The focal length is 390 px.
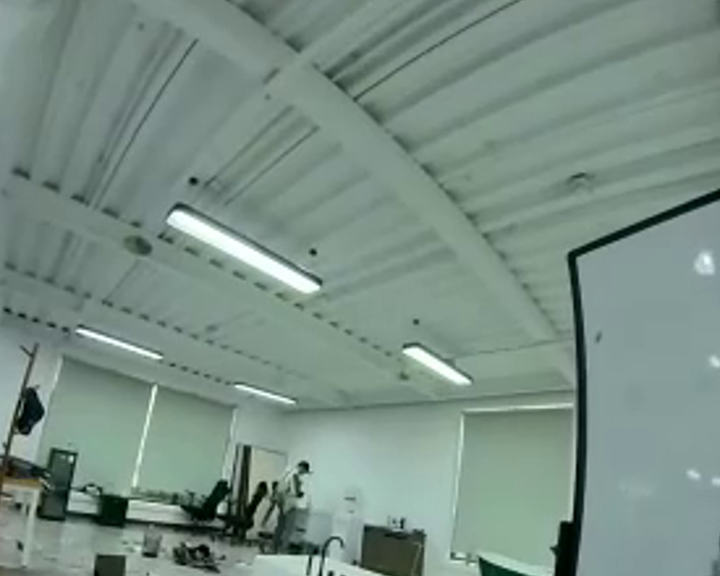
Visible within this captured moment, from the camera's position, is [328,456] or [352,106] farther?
[328,456]

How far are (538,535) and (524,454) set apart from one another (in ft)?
3.136

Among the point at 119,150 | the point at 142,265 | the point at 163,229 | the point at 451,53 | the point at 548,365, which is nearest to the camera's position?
the point at 451,53

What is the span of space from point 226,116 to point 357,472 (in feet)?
14.860

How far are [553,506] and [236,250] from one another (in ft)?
14.076

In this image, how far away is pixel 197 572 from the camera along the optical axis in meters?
3.035

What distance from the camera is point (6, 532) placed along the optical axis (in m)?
2.375

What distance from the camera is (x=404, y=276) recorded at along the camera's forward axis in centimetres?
322.7

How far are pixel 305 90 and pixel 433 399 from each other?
166.26 inches

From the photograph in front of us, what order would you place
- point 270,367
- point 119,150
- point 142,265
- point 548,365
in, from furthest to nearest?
point 270,367 → point 548,365 → point 142,265 → point 119,150

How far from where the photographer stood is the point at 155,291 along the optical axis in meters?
3.719

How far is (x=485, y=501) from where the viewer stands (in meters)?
4.288

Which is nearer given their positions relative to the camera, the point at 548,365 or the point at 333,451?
the point at 548,365

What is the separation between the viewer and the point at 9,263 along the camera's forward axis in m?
3.215

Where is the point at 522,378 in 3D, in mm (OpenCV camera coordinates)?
(2016, 1028, 4758)

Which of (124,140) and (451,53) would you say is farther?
(124,140)

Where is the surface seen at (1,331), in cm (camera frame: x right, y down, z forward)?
(-482.9, 30.3, 406.8)

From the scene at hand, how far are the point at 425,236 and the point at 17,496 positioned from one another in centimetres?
520.8

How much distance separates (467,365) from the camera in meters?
4.492

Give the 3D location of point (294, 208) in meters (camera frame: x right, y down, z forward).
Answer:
(-0.413, -0.530, 2.625)

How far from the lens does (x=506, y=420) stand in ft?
15.298

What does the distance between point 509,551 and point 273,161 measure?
4628 mm

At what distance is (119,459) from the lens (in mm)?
4174
